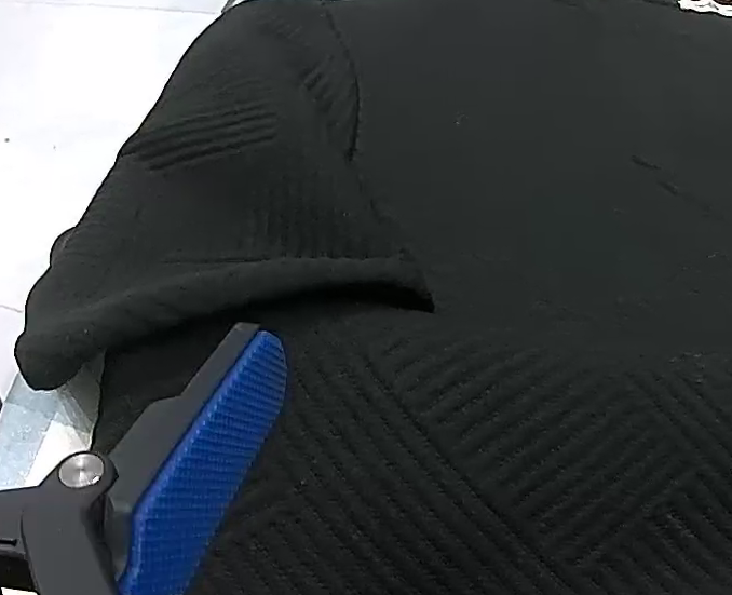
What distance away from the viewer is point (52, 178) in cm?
115.7

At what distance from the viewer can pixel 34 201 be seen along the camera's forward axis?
3.660 ft

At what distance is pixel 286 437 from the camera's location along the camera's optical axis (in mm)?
202

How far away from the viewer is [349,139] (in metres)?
0.314

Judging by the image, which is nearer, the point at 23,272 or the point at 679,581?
the point at 679,581

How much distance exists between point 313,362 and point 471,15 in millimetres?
301

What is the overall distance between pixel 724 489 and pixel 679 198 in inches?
6.34

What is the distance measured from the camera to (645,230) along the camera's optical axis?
0.279 m

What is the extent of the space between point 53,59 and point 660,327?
62.56 inches

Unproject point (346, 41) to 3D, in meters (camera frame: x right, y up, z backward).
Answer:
(-0.016, 0.151, -0.380)

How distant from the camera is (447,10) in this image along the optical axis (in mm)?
416

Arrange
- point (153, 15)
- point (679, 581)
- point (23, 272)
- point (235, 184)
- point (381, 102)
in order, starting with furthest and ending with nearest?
1. point (153, 15)
2. point (23, 272)
3. point (381, 102)
4. point (235, 184)
5. point (679, 581)

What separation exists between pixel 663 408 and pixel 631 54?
0.283 m

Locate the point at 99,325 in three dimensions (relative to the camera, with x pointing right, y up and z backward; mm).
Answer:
(-84, -12, -199)

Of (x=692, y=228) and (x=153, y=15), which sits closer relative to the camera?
(x=692, y=228)

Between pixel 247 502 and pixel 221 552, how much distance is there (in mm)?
18

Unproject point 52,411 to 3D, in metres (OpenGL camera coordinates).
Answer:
(-0.113, -0.045, -0.218)

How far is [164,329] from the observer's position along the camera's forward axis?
0.206 metres

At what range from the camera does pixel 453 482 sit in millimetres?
194

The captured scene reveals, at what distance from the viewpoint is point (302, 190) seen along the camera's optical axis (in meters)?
0.266

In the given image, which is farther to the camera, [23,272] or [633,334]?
[23,272]

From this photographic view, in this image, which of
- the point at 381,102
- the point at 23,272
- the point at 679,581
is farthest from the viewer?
the point at 23,272

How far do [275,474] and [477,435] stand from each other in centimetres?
6.2
